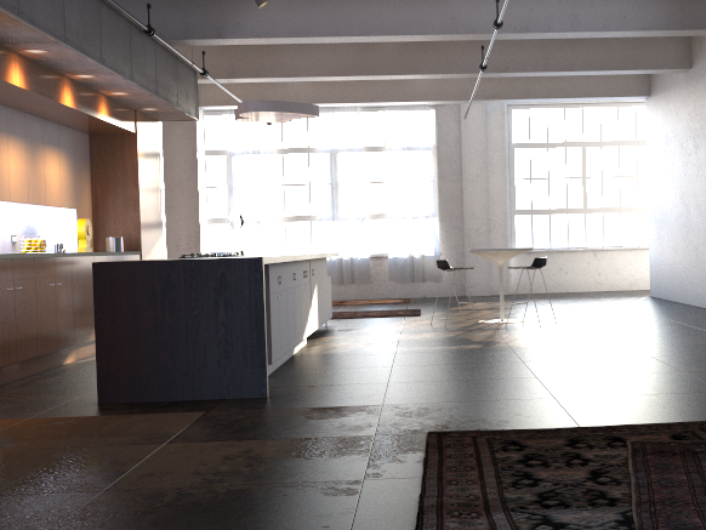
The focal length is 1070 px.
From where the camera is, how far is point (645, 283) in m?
21.0

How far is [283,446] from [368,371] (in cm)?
323

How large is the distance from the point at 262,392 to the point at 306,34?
6.29 meters

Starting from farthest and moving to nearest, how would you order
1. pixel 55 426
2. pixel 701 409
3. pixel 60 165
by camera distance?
1. pixel 60 165
2. pixel 55 426
3. pixel 701 409

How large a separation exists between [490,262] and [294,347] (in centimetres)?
1102

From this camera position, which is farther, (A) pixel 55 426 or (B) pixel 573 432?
(A) pixel 55 426

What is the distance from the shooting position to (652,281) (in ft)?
60.1

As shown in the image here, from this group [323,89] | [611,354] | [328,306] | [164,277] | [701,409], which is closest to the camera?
[701,409]

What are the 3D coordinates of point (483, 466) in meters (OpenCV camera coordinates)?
(0.57, 0.89, 4.69)

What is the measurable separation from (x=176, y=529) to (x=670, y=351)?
6329 mm

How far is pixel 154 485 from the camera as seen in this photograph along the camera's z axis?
4.77m

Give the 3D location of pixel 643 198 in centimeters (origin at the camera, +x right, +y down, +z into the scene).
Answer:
(581, -134, 2106)

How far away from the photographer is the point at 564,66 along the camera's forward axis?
15312 mm

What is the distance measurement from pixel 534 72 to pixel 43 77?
7643 millimetres

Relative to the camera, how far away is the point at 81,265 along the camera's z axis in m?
10.9

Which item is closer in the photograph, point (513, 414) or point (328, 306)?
point (513, 414)

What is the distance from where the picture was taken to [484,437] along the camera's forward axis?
5420 mm

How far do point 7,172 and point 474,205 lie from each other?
11.7 metres

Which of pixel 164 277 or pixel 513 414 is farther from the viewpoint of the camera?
pixel 164 277

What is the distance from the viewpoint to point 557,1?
12456mm

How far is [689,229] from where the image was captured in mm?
15582

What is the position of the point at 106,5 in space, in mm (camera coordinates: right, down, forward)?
(-2243, -2380, 10232)

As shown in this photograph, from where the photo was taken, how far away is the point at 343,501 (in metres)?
4.27
